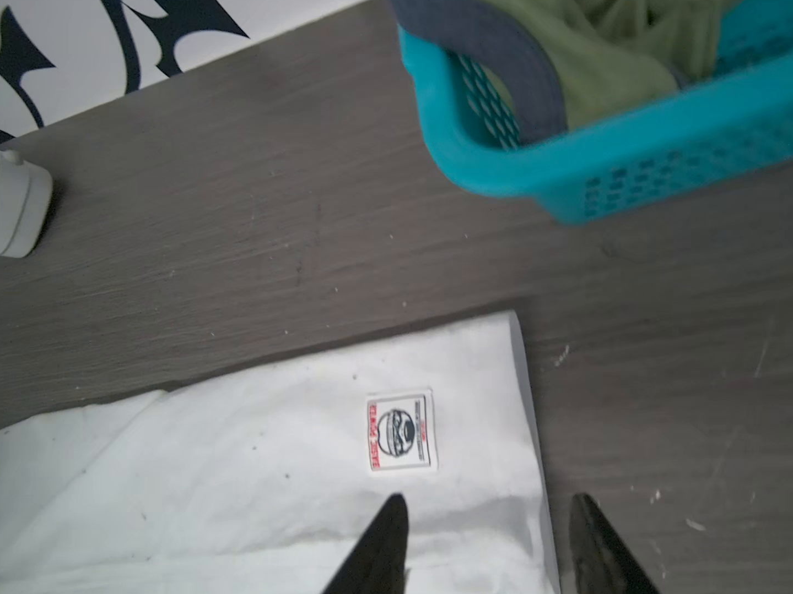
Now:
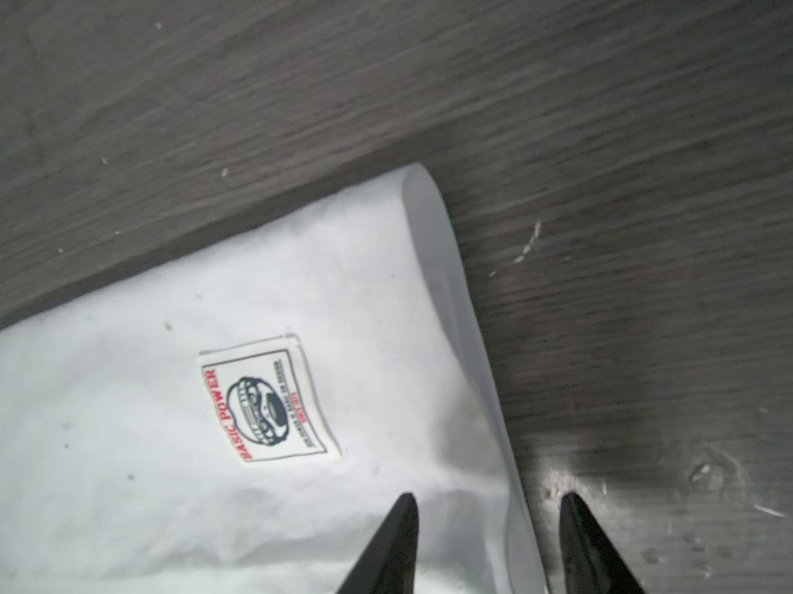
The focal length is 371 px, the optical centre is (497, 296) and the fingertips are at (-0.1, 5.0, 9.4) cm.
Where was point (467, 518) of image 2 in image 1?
[513, 511]
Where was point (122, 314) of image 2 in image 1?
[328, 367]
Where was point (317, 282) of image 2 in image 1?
[454, 359]
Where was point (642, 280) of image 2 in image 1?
[618, 380]
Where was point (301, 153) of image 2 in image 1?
[449, 299]
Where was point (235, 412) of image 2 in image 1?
[381, 431]
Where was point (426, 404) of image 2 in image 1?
[498, 435]
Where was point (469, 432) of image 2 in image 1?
[521, 454]
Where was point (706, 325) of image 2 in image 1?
[652, 406]
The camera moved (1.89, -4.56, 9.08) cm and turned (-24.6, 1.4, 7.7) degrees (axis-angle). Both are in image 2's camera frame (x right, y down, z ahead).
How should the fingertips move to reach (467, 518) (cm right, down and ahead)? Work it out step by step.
In image 1: (513, 511)
Lens distortion: small
Without the rotation = (513, 511) rotated by (24.6, -1.4, -7.7) degrees = (517, 329)
Parallax in y = 329 - 518 = -189 px
Pixels from centre = 329 - 296 = 33 px
Depth = (focal length × move down - pixels from centre × move ahead) / parallax = (371 × (-4.56) - 33 × 9.08) / (-189) = (-1691.76 - 299.64) / (-189) = -1991.4 / (-189) = 10.5 cm
Right of the camera ≈ -0.8 cm
Down from the camera ≈ 5.9 cm
Offset = (right, down, depth) - fingertips = (-0.8, 5.9, 10.5) - (-0.1, 5.0, 9.4) = (-0.7, 0.9, 1.1) cm
Between the fingers? maybe
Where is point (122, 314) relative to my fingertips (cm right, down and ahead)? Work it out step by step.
In image 1: (328, 367)
Lens distortion: small
Without the rotation = (328, 367) rotated by (24.6, -1.4, -7.7) degrees = (318, 229)
Parallax in x = 318 - 122 = 196 px
Pixels from centre = 318 - 497 = -179 px
Depth = (focal length × move right - pixels from centre × move ahead) / parallax = (371 × 1.89 - (-179) × 9.08) / 196 = (701.19 - (-1625.32)) / 196 = 2326.51 / 196 = 11.9 cm
Right of the camera = (x - centre x) × depth / focal length = (122 - 497) × 11.9 / 371 = -12.0 cm
Down from the camera = (y - centre y) × depth / focal length = (314 - 296) × 11.9 / 371 = 0.6 cm
Offset = (right, down, depth) - fingertips = (-12.0, 0.6, 11.9) - (-0.1, 5.0, 9.4) = (-11.9, -4.4, 2.5) cm
Between the fingers? no
